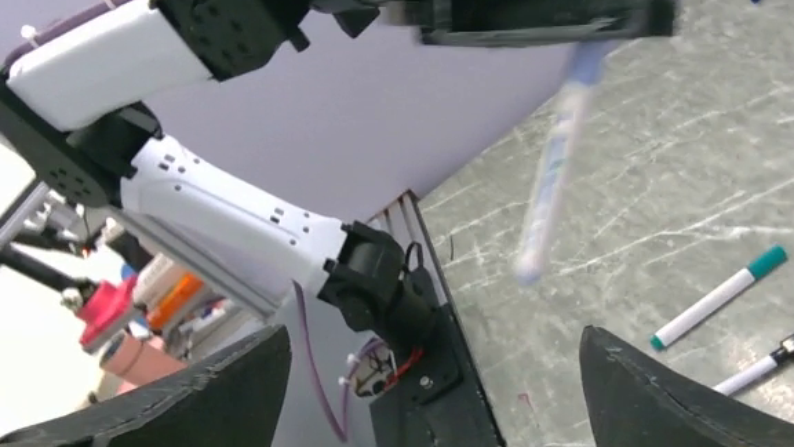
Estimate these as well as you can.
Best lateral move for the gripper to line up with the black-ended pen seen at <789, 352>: right.
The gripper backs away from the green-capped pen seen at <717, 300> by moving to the left.
